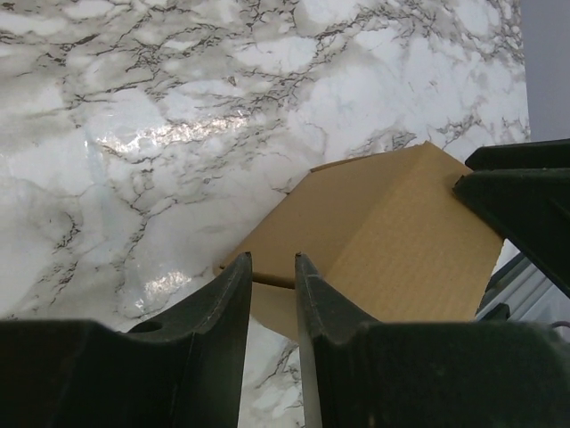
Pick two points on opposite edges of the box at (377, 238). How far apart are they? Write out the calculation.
Physical size ≈ 15.3 cm
Edge pixels: (229, 255), (487, 227)
Size in pixels = √((487 − 229)² + (255 − 227)²) = 260 px
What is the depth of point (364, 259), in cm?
15.8
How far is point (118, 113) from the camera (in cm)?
19.4
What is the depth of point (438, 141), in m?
0.380
